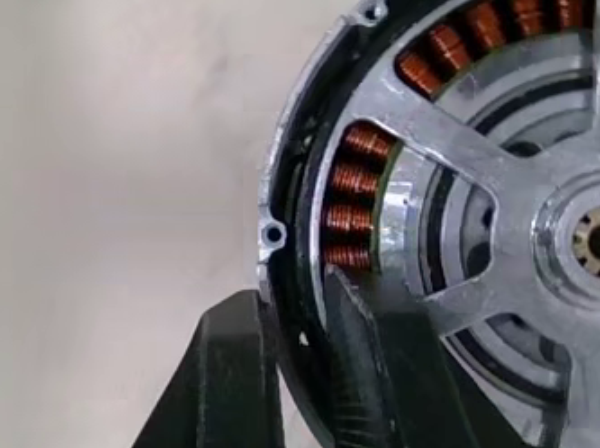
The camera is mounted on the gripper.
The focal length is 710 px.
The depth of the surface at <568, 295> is 9.7 centimetres.
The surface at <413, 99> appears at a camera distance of 9.9 centimetres.
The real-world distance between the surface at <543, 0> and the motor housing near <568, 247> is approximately 3.4 centimetres.
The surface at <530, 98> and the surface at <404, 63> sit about 1.8 centimetres from each other.
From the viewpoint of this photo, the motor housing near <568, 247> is 9.6 centimetres away.
